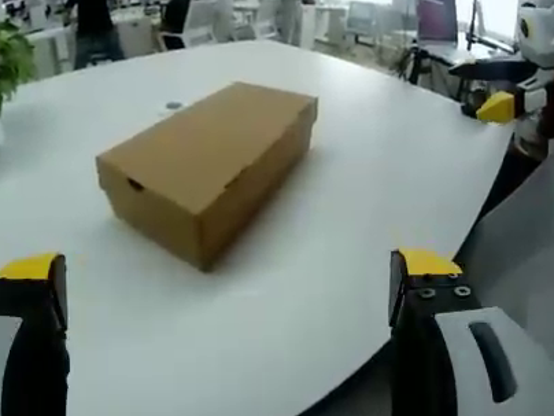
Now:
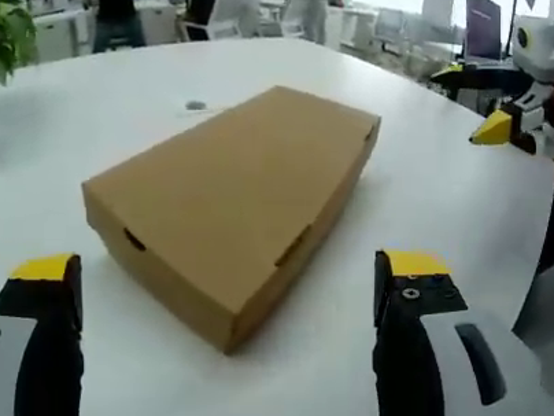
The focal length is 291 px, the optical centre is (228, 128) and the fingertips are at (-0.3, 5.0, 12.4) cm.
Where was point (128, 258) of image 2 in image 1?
[128, 209]
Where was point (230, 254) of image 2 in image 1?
[196, 183]
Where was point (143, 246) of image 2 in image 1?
[141, 187]
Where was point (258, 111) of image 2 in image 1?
[219, 101]
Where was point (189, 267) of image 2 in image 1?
[170, 192]
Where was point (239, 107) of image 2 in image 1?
[205, 100]
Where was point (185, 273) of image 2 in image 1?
[167, 196]
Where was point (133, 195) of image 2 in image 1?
[132, 159]
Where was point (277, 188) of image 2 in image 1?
[228, 146]
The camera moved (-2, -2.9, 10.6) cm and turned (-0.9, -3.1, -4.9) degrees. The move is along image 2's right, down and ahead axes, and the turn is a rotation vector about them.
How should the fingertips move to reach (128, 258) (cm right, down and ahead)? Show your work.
Match in image 1: (128, 209)
Lens distortion: too large to triangulate
Estimated depth ~ 20.1 cm
Right of the camera ~ -7.8 cm
Down from the camera ~ 10.2 cm
From the fingertips = (right, down, depth) - fingertips = (-7.8, 10.2, 20.1) - (-0.3, 5.0, 12.4) = (-7.5, 5.2, 7.7) cm
Between the fingers? no
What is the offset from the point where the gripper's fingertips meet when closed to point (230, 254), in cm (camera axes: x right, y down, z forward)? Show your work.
Match in image 1: (196, 183)
Lens distortion: too large to triangulate
Estimated depth ~ 15.8 cm
Right of the camera ~ 0.1 cm
Down from the camera ~ 7.3 cm
From the fingertips = (right, down, depth) - fingertips = (0.1, 7.3, 15.8) - (-0.3, 5.0, 12.4) = (0.4, 2.3, 3.4) cm
Between the fingers? no
